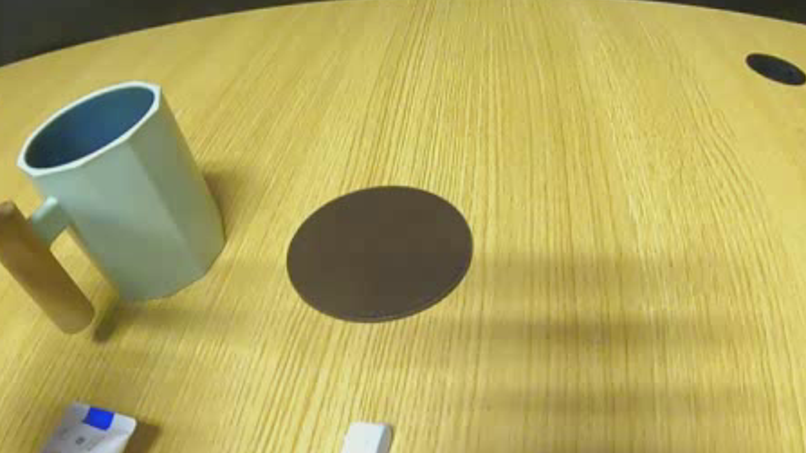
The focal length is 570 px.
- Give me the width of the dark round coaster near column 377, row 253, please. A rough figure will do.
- About 77 mm across.
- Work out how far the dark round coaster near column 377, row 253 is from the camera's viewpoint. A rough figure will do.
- Roughly 235 mm from the viewpoint.
